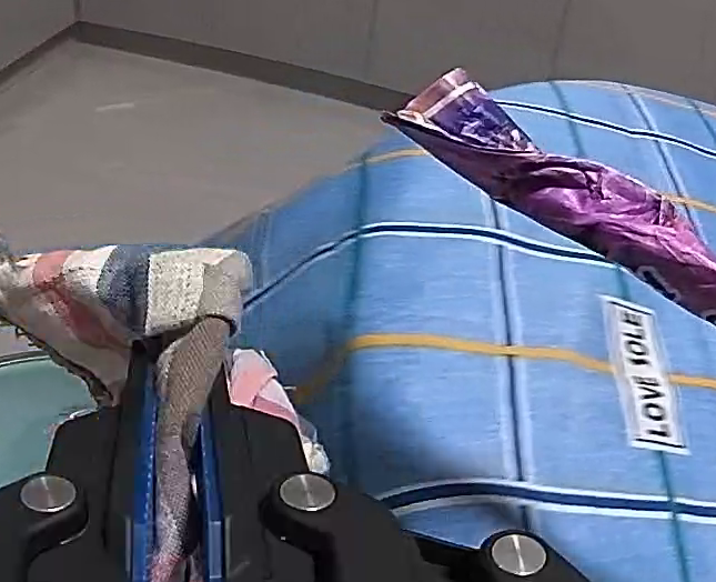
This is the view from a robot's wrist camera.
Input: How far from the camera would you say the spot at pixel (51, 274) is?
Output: 4.8 inches
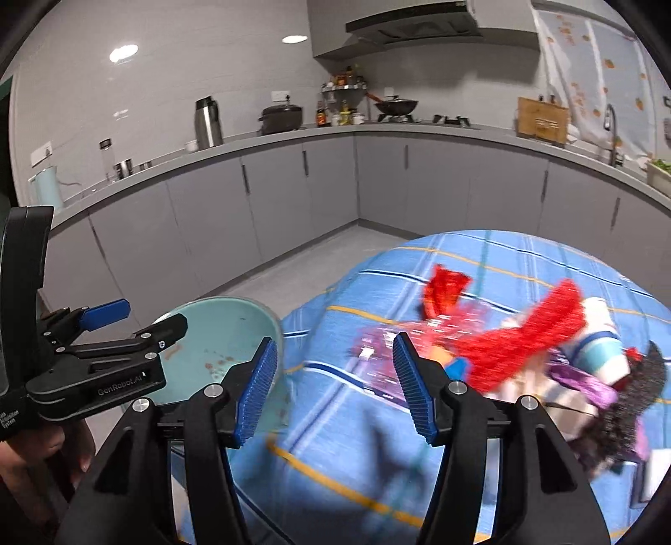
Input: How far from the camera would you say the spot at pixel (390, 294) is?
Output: 11.3 inches
